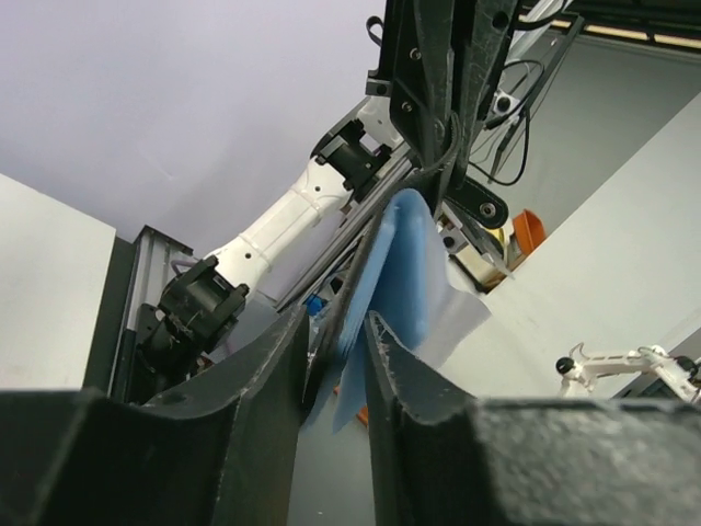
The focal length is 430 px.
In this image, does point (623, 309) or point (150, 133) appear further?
point (623, 309)

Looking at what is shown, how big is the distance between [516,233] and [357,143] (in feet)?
8.20

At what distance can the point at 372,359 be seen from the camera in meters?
0.10

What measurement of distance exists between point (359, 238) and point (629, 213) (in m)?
2.24

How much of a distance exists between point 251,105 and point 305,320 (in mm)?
631

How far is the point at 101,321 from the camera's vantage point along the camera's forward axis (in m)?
0.52

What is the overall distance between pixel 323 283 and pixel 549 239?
2.19 m

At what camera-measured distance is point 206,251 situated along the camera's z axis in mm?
802

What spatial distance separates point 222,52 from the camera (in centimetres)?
63.4

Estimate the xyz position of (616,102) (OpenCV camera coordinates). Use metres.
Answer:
(1.787, -1.103, 2.840)

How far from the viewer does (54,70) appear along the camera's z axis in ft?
1.91

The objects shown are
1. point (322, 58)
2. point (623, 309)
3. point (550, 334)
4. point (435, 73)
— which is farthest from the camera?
point (550, 334)

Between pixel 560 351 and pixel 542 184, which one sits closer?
pixel 560 351

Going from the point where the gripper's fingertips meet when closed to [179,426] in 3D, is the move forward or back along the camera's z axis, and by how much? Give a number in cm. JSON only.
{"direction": "back", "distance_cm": 10.5}

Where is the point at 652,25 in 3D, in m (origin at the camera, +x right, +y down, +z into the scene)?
(1.995, -1.588, 2.797)

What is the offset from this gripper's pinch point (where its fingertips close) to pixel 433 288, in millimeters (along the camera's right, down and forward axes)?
(35, -10, 5)

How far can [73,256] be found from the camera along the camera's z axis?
0.57 meters

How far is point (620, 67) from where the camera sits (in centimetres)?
295.4

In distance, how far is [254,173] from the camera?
2.465 ft

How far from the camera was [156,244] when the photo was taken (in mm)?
737

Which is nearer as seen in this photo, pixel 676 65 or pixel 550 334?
pixel 550 334

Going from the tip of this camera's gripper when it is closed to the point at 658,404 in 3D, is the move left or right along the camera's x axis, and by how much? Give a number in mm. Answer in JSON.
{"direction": "right", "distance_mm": 30}

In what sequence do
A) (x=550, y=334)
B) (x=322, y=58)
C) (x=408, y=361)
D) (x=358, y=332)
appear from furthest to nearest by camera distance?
(x=550, y=334) → (x=322, y=58) → (x=358, y=332) → (x=408, y=361)

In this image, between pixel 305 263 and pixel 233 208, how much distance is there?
18.0cm

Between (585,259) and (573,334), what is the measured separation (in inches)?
18.24

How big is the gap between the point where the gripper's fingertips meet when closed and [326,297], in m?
0.84

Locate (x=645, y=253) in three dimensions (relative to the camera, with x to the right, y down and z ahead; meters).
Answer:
(1.575, -0.075, 2.256)
